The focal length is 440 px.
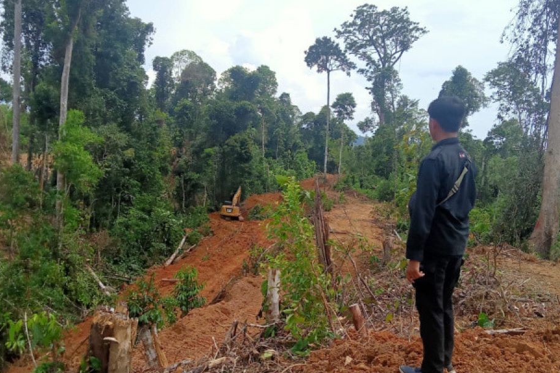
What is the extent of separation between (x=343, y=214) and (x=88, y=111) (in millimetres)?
10546

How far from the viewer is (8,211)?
10.2 meters

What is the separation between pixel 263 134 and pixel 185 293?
19.3 m

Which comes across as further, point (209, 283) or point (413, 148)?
point (209, 283)

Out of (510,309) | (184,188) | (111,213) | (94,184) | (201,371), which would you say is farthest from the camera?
(184,188)

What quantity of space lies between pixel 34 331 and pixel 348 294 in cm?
311

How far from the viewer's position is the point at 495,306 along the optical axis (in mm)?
4432

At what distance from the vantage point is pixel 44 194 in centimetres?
1145

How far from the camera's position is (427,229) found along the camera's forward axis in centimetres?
249

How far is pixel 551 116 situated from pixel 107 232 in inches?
521

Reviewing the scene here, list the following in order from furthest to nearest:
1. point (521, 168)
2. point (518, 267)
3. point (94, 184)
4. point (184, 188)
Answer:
point (184, 188) > point (94, 184) > point (521, 168) > point (518, 267)

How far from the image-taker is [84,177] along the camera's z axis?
12.1 metres

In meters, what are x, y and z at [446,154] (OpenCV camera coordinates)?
(0.99, -0.19, 2.64)

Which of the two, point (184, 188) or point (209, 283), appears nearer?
point (209, 283)

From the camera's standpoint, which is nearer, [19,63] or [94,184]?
[94,184]

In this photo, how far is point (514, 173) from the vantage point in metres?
11.8

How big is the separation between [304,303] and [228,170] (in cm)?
1852

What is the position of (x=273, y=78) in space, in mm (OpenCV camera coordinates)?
(-454, -7361, 30226)

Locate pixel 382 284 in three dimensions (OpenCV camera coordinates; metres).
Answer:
(1.39, 1.33, 5.97)

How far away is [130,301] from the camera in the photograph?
8.91 metres

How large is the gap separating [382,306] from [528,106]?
12.5 m

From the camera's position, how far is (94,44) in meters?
16.3

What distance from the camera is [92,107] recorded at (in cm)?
1589
